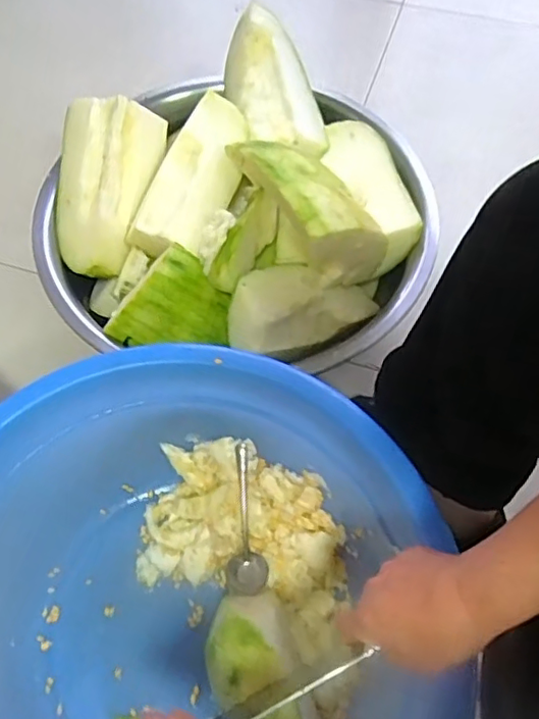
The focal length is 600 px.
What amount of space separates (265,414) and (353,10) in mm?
934

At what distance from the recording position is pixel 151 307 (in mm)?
661

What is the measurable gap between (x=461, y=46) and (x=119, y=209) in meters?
0.77

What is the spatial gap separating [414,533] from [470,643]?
166 millimetres

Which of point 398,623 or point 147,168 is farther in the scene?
point 147,168

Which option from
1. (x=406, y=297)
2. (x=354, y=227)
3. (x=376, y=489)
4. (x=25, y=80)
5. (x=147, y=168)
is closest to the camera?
(x=376, y=489)

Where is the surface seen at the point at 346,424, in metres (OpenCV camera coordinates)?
(0.073, 0.062, 0.568)

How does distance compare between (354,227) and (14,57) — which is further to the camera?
(14,57)

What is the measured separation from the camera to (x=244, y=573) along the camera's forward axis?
642mm

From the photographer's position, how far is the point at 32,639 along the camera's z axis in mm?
629

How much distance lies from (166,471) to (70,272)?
0.27 metres

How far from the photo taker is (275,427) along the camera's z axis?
0.63m

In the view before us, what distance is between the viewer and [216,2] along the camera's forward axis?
3.914 ft

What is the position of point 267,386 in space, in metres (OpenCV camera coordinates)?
(-0.003, 0.027, 0.593)

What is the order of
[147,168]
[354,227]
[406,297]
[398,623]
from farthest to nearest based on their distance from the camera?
1. [147,168]
2. [406,297]
3. [354,227]
4. [398,623]

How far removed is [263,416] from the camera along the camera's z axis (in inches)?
24.82

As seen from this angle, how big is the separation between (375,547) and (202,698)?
0.25 metres

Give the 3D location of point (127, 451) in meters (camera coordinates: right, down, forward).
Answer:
(-0.164, 0.106, 0.679)

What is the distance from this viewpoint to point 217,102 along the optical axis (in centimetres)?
77.4

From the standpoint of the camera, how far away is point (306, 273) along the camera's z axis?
0.71 metres

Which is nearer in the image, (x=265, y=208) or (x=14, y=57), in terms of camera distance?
(x=265, y=208)

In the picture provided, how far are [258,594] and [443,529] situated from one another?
22.2 centimetres

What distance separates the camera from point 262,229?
0.74 m
